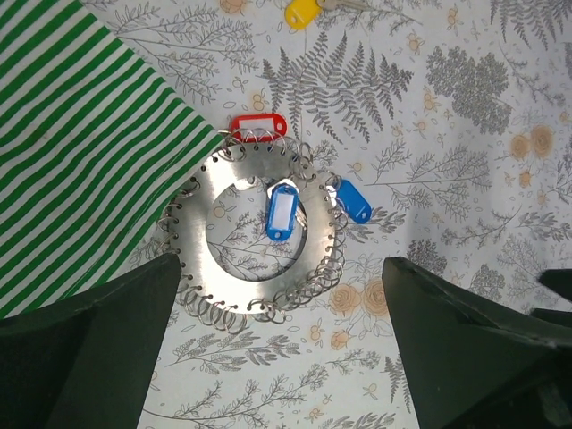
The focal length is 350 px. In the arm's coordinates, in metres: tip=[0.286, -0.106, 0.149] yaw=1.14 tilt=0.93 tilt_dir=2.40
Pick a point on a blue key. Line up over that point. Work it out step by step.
Blue key: at (284, 196)
Going straight down, the gripper lands at: (215, 240)
Error right in the picture ~ 0.054 m
Error up in the picture ~ 0.036 m
Picture right, in the arm's axes = (cos(yaw), sin(yaw)) = (cos(1.14), sin(1.14)) = (0.418, 0.909)
Picture up, in the arm's axes = (-sin(yaw), cos(yaw)) = (-0.909, 0.418)
Move = error right * picture right + error up * picture up = 0.054 * (0.418, 0.909) + 0.036 * (-0.909, 0.418) = (-0.010, 0.064) m
Goal = tip + move = (0.286, -0.106) + (-0.010, 0.064) = (0.276, -0.042) m
Distance to move = sqrt((-0.010)**2 + 0.064**2) = 0.065 m
Lined up already (within 0.02 m)? 0.065 >= 0.02, so no
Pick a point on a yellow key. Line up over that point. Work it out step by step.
Yellow key: at (300, 12)
Going straight down, the gripper lands at: (215, 240)
Error right in the picture ~ 0.070 m
Error up in the picture ~ 0.194 m
Picture right, in the arm's axes = (cos(yaw), sin(yaw)) = (cos(1.14), sin(1.14)) = (0.418, 0.909)
Picture up, in the arm's axes = (-sin(yaw), cos(yaw)) = (-0.909, 0.418)
Move = error right * picture right + error up * picture up = 0.070 * (0.418, 0.909) + 0.194 * (-0.909, 0.418) = (-0.147, 0.145) m
Goal = tip + move = (0.286, -0.106) + (-0.147, 0.145) = (0.139, 0.039) m
Distance to move = sqrt((-0.147)**2 + 0.145**2) = 0.206 m
Lined up already (within 0.02 m)? 0.206 >= 0.02, so no
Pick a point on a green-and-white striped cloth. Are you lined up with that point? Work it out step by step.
Green-and-white striped cloth: at (100, 140)
Going straight down, the gripper lands at: (215, 240)
Error right in the picture ~ -0.080 m
Error up in the picture ~ 0.070 m
Picture right, in the arm's axes = (cos(yaw), sin(yaw)) = (cos(1.14), sin(1.14)) = (0.418, 0.909)
Picture up, in the arm's axes = (-sin(yaw), cos(yaw)) = (-0.909, 0.418)
Move = error right * picture right + error up * picture up = -0.080 * (0.418, 0.909) + 0.070 * (-0.909, 0.418) = (-0.097, -0.043) m
Goal = tip + move = (0.286, -0.106) + (-0.097, -0.043) = (0.189, -0.149) m
Distance to move = sqrt((-0.097)**2 + (-0.043)**2) = 0.106 m
Lined up (within 0.02 m)? 0.106 >= 0.02, so no
